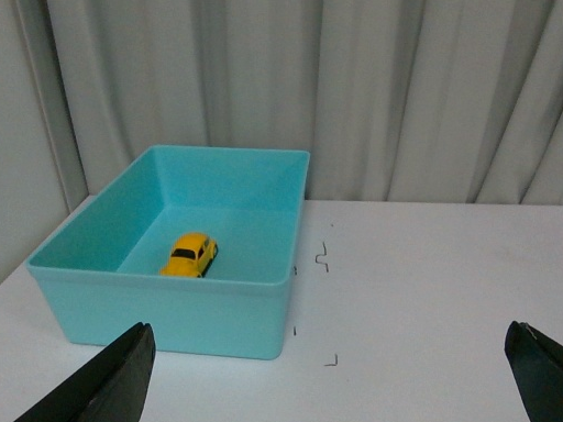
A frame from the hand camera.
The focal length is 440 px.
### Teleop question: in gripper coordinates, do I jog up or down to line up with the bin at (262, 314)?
down

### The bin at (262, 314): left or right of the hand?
left

